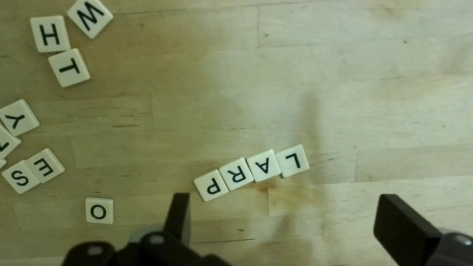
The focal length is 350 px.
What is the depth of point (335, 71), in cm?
21.3
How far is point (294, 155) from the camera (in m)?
0.232
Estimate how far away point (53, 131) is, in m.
0.225
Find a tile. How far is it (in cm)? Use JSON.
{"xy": [66, 62], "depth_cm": 20.5}
